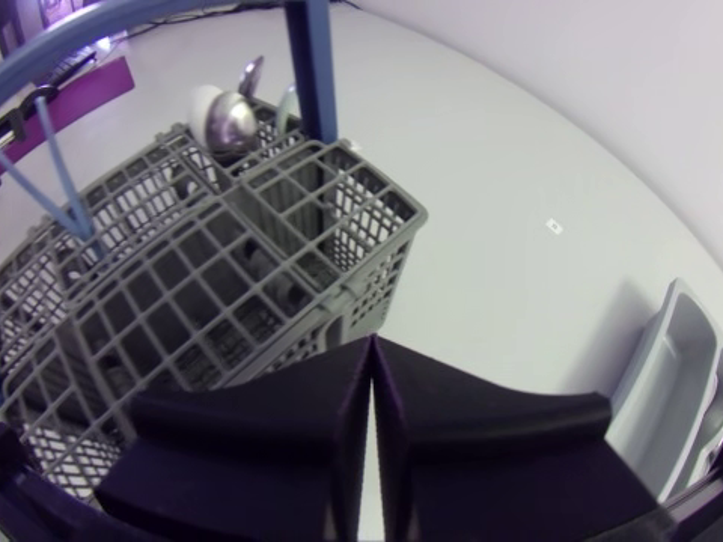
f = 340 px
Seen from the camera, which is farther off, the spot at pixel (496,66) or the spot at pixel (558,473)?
the spot at pixel (496,66)
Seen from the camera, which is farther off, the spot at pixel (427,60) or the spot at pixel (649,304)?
the spot at pixel (427,60)
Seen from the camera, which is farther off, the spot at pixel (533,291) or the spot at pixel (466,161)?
the spot at pixel (466,161)
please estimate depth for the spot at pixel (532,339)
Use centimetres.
25 centimeters
